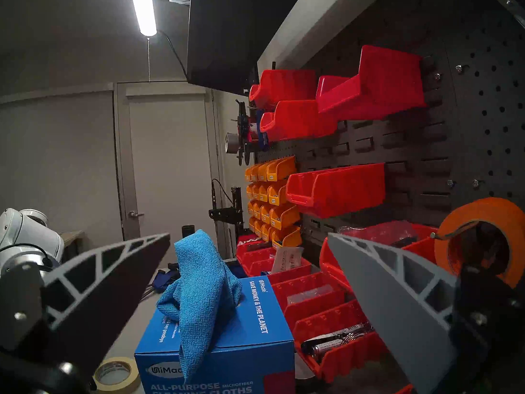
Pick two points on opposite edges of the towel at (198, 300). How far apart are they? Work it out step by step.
Real span ≈ 14.5 cm
Endpoints: (180, 364), (214, 246)
Span in the image = √((214 − 180)² + (364 − 246)²) = 123 px
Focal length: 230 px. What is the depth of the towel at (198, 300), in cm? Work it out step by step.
Distance from the camera = focal length × real span ÷ span in the image = 230 × 14.5 ÷ 123 = 27.1 cm
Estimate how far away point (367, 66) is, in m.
0.277
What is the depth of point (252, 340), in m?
0.247
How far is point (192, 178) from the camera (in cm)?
262.5
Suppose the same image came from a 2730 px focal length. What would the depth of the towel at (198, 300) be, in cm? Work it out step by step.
Distance from the camera = focal length × real span ÷ span in the image = 2730 × 14.5 ÷ 123 = 321.8 cm
